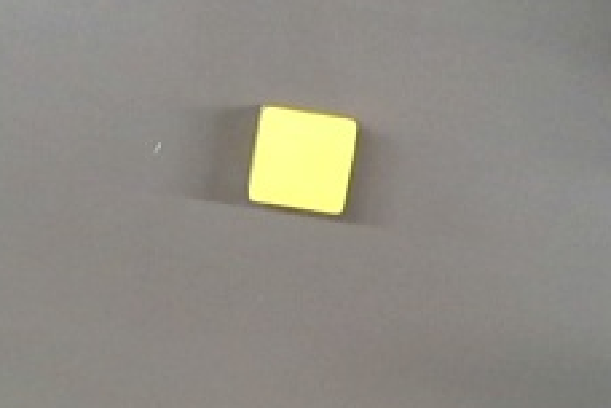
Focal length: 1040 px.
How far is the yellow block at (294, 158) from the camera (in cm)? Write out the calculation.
Real size ≈ 5.1 cm
Edges: (253, 152), (351, 167)
Apparent size = √((351 − 253)² + (167 − 152)²) = 99 px
Distance from the camera = focal length × real size ÷ apparent size = 1040 × 5.1 ÷ 99 = 53.6 cm
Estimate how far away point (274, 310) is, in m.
0.596
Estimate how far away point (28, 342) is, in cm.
59.8
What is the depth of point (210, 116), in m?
0.585
